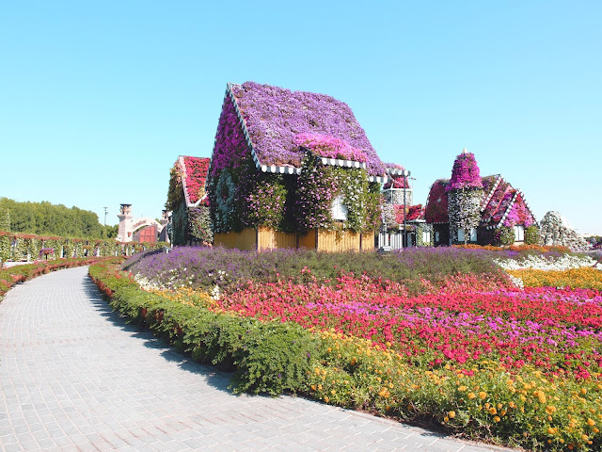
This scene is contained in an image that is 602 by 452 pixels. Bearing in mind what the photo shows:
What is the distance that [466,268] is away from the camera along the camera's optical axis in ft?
51.3

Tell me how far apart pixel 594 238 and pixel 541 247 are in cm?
3613

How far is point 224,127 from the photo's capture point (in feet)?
71.8

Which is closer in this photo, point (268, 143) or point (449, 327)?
point (449, 327)

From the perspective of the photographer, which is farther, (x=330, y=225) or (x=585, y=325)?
(x=330, y=225)

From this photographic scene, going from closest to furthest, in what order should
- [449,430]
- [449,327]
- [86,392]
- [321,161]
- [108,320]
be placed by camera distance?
1. [449,430]
2. [86,392]
3. [449,327]
4. [108,320]
5. [321,161]

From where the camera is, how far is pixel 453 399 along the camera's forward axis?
15.8ft

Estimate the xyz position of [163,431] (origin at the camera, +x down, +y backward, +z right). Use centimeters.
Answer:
(228, -475, -153)

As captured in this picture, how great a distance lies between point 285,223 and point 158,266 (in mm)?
5257

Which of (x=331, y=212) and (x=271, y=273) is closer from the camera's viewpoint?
(x=271, y=273)

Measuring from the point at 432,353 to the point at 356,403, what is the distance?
2.17 metres

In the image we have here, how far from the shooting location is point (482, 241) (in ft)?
118

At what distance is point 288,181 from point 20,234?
98.3 feet

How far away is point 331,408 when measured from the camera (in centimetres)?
546

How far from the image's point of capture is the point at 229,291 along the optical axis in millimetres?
12398

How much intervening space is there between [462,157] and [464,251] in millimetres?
20444

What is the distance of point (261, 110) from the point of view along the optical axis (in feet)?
63.2

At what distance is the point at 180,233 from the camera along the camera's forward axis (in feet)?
105

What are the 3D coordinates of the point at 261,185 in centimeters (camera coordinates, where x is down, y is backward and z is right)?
(-159, -1705, -155)

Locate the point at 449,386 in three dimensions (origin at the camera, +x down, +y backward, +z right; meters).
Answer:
(1.90, -5.06, 1.75)

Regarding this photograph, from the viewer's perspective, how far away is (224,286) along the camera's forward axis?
41.5 ft

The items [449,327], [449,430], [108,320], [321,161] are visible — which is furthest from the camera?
[321,161]

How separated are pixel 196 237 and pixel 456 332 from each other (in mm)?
23096
